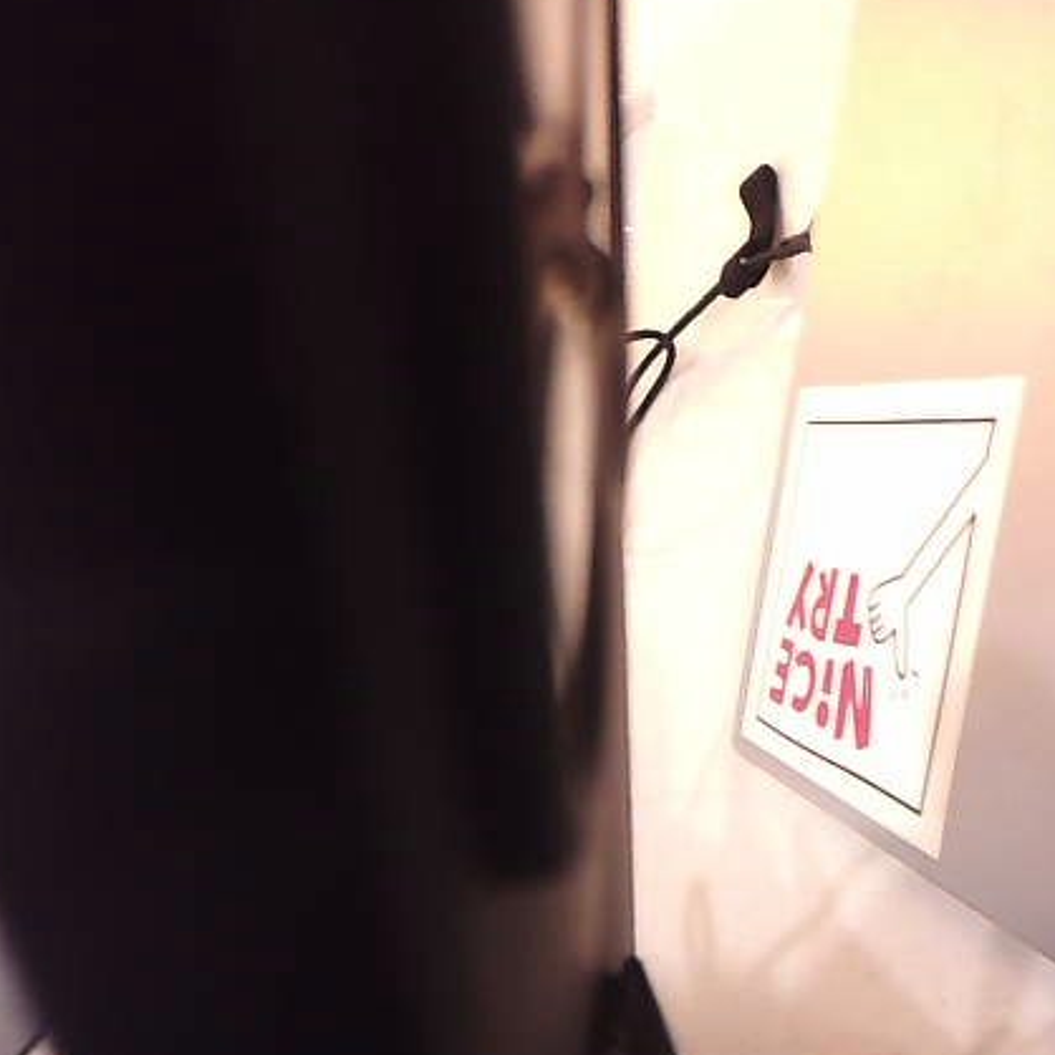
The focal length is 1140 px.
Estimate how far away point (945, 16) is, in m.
0.25
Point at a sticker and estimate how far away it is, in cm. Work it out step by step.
Location: (897, 468)
Endpoints: (836, 796), (911, 384)
Span in pixels = √((911 - 836)² + (796 - 384)²) = 419 px
Actual span ≈ 9.0 cm
Distance from the camera = focal length · actual span / span in pixels = 1140 · 9.0 / 419 = 24.5 cm
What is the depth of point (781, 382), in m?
0.35
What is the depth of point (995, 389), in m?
0.22
